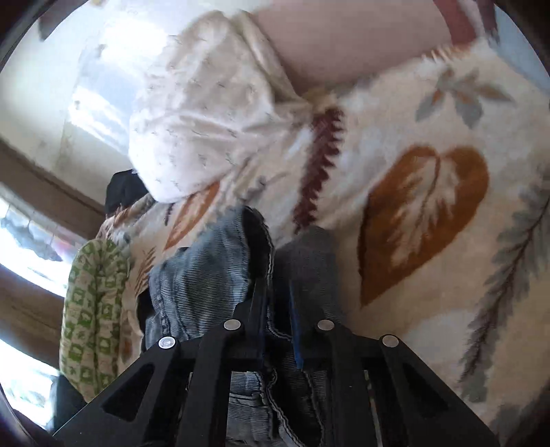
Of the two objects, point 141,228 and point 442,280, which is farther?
point 141,228

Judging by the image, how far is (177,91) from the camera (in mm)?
281

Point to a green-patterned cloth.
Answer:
(93, 309)

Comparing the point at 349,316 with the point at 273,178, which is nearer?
the point at 349,316

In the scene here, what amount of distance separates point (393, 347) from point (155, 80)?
0.511 m

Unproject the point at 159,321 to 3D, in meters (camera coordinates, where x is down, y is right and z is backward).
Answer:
(0.084, -0.104, -0.160)

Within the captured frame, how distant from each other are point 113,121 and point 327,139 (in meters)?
1.714

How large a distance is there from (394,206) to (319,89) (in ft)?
0.863

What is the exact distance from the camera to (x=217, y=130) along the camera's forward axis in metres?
0.288

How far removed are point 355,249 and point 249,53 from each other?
12.98 inches

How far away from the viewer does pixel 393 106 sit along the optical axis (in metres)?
0.198

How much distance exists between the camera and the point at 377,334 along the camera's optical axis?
0.410ft

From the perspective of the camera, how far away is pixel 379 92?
0.729 ft

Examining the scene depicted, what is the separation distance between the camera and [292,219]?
217 mm

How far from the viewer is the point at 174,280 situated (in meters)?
0.152

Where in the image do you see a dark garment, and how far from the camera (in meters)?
(124, 189), 0.521 meters

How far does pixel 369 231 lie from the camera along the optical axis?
0.530 ft

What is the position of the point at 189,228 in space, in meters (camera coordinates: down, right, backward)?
(-0.001, -0.146, -0.349)

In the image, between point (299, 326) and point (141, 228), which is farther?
point (141, 228)
